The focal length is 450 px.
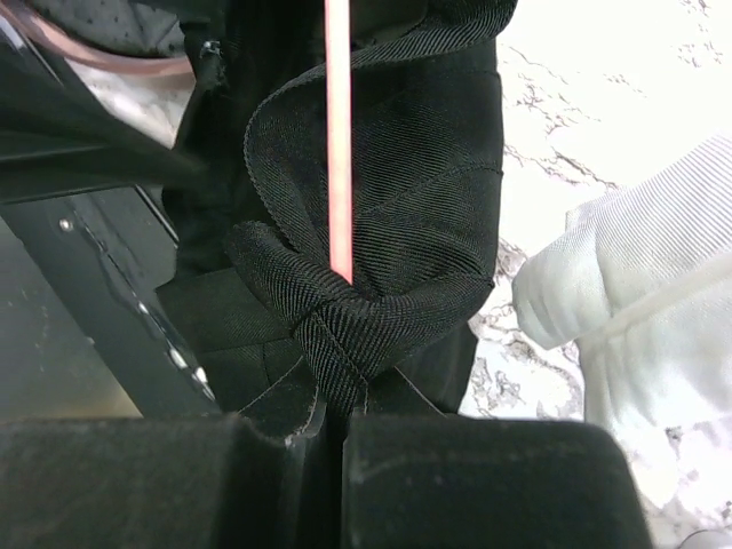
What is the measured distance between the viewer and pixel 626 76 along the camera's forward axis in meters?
0.42

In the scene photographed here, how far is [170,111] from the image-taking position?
0.45 m

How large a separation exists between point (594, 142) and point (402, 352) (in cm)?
39.8

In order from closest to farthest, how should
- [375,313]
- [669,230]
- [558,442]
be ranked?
[558,442] < [375,313] < [669,230]

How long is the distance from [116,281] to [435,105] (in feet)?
1.30

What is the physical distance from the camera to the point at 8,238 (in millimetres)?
448

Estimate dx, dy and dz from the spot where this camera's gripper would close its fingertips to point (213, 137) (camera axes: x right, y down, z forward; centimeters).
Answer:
(-7.0, -8.7, 6.9)

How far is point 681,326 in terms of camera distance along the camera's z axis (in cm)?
13.1

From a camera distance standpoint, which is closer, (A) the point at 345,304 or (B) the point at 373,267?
(A) the point at 345,304

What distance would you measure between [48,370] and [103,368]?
0.06 metres

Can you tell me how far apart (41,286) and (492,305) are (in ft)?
1.44

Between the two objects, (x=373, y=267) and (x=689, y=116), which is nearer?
(x=373, y=267)

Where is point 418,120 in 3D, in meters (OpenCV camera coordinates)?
(0.016, -0.051, 0.147)

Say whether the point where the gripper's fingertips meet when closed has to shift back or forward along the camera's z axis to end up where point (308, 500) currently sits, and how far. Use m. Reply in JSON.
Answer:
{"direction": "back", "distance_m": 0.092}

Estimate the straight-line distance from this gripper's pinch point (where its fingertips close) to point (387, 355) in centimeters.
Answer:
4.8

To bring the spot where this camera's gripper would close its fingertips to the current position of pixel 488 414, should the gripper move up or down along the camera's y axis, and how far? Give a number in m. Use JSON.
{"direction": "down", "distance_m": 0.102}

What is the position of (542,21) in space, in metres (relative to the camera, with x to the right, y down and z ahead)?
(0.169, -0.249, 0.433)

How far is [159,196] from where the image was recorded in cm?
44.5

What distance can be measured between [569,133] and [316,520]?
17.28 inches

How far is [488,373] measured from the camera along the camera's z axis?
400 mm

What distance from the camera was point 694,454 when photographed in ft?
1.25

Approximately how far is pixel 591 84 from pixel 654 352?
367 mm

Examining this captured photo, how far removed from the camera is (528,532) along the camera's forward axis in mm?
29

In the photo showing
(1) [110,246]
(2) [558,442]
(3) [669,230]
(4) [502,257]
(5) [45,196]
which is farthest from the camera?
(1) [110,246]

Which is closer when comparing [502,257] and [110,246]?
[502,257]

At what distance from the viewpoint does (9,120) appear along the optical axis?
0.14m

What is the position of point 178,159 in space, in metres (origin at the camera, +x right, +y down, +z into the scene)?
(-0.071, -0.044, 0.166)
